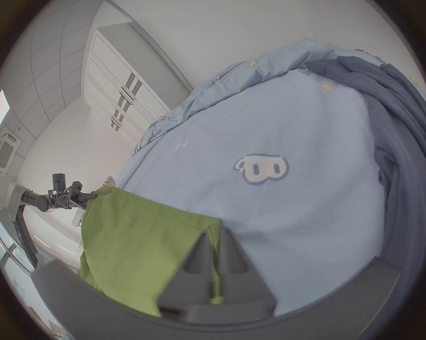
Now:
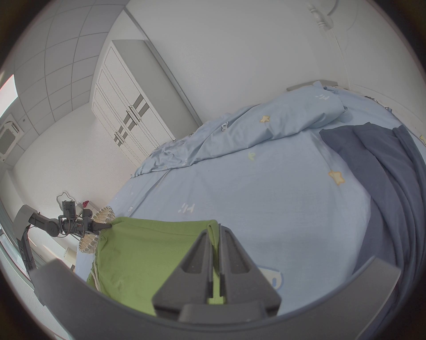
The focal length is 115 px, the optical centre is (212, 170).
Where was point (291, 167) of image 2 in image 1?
[280, 89]
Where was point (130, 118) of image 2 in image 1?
[124, 99]
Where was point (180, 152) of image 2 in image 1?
[175, 113]
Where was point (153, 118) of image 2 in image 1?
[147, 94]
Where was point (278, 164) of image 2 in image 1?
[267, 91]
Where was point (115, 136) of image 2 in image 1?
[111, 121]
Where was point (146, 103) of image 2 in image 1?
[138, 81]
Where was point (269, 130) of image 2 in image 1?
[257, 71]
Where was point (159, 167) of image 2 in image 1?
[156, 134]
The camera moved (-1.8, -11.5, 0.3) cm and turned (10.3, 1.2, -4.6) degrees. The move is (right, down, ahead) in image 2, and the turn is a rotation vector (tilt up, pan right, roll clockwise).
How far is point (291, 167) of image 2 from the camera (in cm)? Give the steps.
Match in image 1: (280, 89)
Lens distortion: too large to triangulate
Depth ≈ 21.2 cm
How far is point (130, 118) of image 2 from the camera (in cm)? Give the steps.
Match in image 1: (124, 99)
Lens distortion: too large to triangulate
Depth ≈ 123.9 cm
